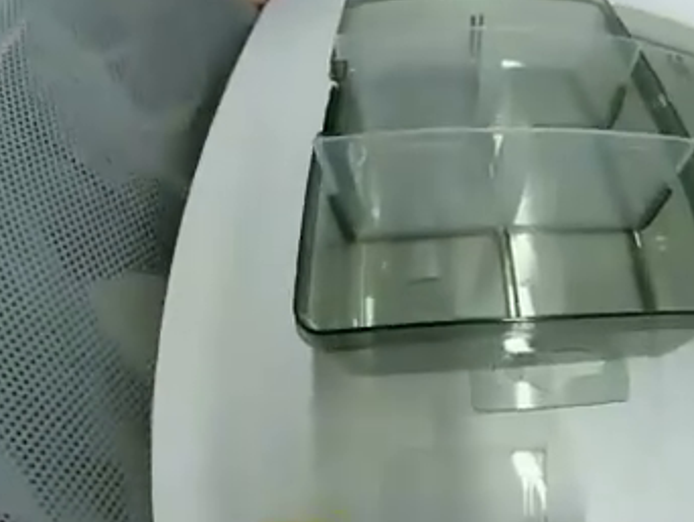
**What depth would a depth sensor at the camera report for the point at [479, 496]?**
about 10.7 cm

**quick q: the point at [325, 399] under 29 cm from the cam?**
yep

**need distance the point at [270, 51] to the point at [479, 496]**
about 25.2 cm

